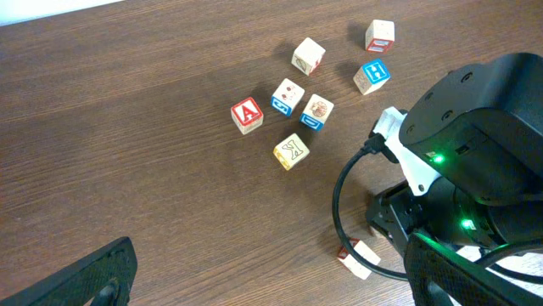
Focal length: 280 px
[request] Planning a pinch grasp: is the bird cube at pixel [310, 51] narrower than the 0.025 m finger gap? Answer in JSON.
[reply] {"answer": false}
